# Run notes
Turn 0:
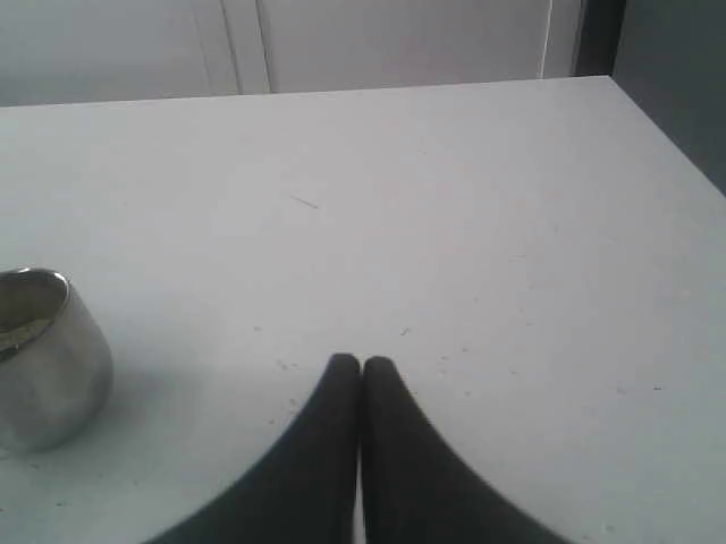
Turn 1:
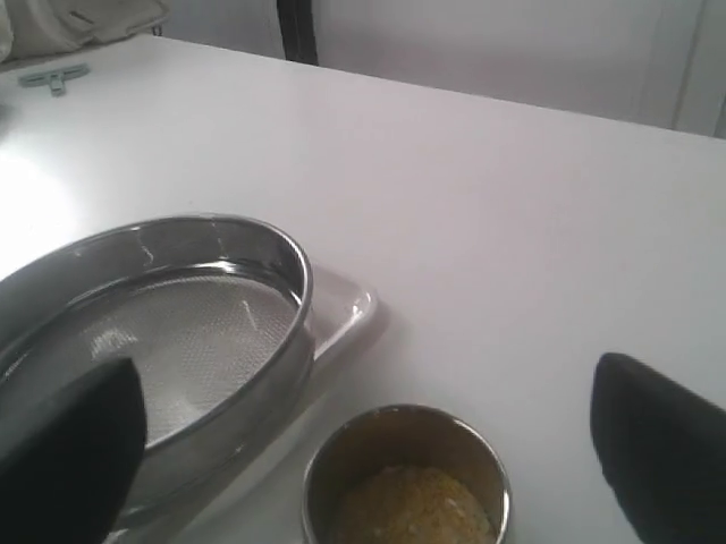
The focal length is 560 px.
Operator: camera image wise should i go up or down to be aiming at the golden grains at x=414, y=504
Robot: down
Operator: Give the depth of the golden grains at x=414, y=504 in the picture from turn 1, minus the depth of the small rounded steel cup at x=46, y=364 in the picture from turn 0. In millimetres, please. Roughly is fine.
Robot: -68
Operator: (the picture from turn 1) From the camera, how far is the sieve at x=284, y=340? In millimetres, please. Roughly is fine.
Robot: 270
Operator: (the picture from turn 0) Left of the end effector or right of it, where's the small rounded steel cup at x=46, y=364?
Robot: left
